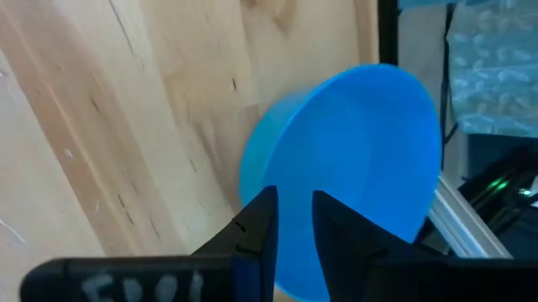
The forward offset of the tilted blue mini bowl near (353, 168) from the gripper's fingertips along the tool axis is 7 cm.
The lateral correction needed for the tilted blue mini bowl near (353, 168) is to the right.
